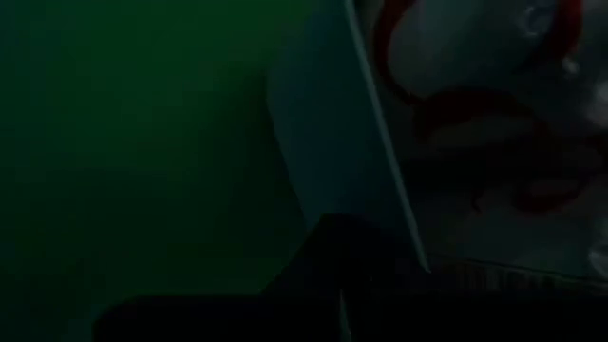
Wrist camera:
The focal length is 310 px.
I want the depth gap: how far behind the point at (102, 57) is the point at (258, 281)? Answer in centimetres. 2.8 centimeters
I want the depth gap: how far behind the point at (168, 217) is the point at (260, 114)? Answer in centimetres. 2.6 centimeters
I want the depth gap: how far behind the point at (28, 60) is the point at (151, 21)? Answer in centimetres. 2.2 centimeters
